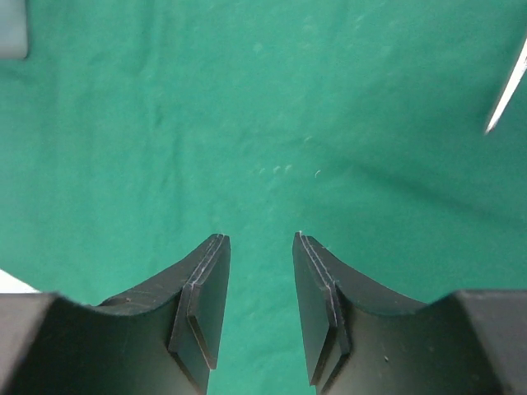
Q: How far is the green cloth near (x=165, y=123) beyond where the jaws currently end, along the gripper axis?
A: Approx. 130 millimeters.
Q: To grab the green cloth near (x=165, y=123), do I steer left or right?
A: From what I can see, left.
